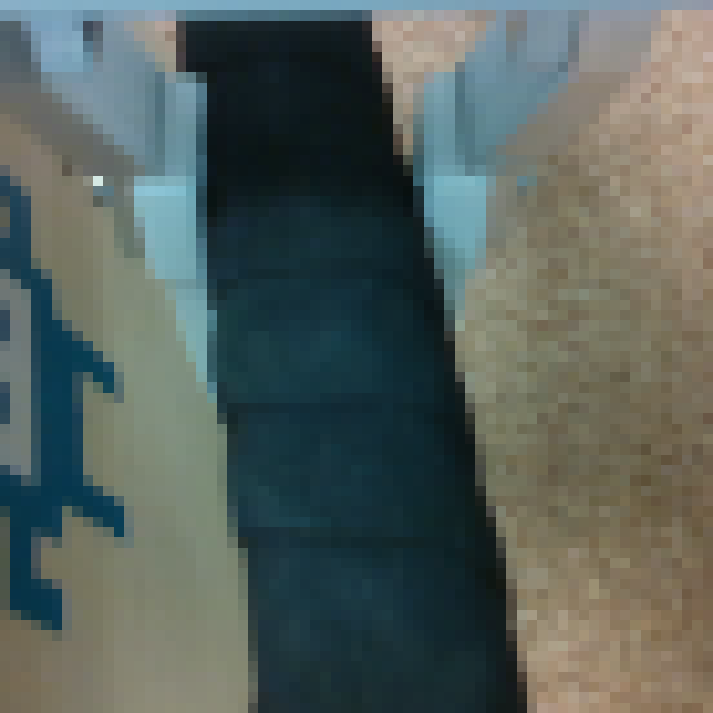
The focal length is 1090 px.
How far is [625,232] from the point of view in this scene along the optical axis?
0.948ft

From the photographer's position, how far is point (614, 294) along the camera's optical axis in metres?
0.28

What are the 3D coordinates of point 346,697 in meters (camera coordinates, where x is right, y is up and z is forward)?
(-0.001, -0.035, 0.111)

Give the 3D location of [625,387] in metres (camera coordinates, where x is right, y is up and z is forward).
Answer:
(0.067, -0.008, 0.272)

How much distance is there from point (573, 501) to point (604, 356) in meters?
0.04

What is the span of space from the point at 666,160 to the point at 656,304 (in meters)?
0.04

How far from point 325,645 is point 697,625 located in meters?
0.16

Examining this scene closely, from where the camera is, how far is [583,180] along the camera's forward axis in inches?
11.77

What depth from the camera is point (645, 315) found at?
0.28 m

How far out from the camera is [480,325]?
29.1 cm

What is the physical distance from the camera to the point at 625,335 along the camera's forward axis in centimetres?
27.7

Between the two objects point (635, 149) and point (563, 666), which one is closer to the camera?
point (563, 666)

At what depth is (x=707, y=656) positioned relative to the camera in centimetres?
24.3

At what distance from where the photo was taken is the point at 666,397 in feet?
0.88

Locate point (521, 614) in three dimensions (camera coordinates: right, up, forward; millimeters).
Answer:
(39, -61, 258)

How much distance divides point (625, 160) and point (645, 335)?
5.3 centimetres

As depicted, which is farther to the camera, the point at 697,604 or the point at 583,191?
the point at 583,191

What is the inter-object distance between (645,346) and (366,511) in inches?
6.82

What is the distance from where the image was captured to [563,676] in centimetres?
24.9

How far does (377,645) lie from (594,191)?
208 mm
